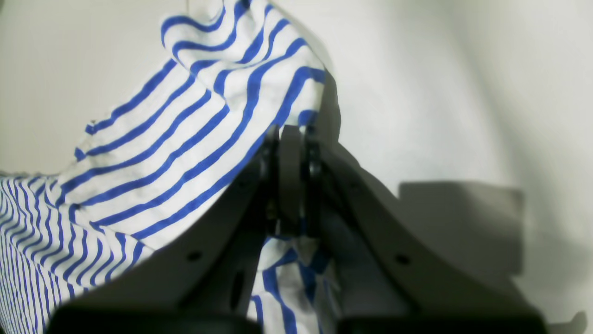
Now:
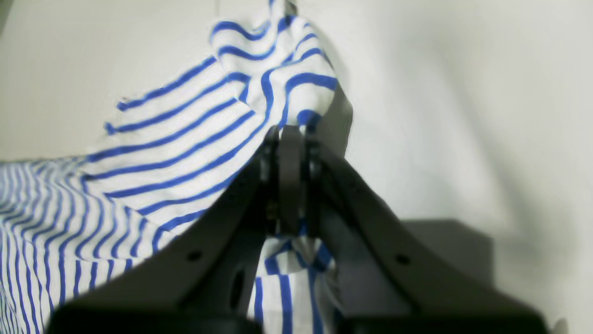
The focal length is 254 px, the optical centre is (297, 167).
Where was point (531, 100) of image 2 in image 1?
[561, 76]
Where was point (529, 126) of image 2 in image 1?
[559, 109]
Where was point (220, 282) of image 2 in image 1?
on the gripper
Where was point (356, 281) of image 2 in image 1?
on the gripper
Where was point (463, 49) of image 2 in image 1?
[473, 19]
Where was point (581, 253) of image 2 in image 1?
out of view
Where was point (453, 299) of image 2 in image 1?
on the gripper
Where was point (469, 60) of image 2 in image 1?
[481, 32]
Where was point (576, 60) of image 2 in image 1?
out of view
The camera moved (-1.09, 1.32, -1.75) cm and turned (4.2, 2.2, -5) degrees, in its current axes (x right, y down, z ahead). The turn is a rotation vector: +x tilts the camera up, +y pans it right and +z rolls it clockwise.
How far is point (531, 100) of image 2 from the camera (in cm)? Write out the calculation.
Same point in image 1: (561, 76)
Lens distortion: too large to triangulate
Estimated depth ≈ 12.2 cm
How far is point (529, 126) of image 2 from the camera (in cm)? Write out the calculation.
Same point in image 1: (559, 109)
Lens distortion: small
Without the rotation = (559, 109) rotated by (-4.2, -2.2, 5) degrees = (540, 151)
Shift in y = 151 - 126 = 25 px
Pixels from centre = 151 - 167 = -16 px
Depth = (focal length × move down - pixels from centre × move ahead) / shift = (254 × 1.32 - (-16) × (-1.75)) / 25 = (335.28 - 28) / 25 = 307.28 / 25 = 12.3 cm
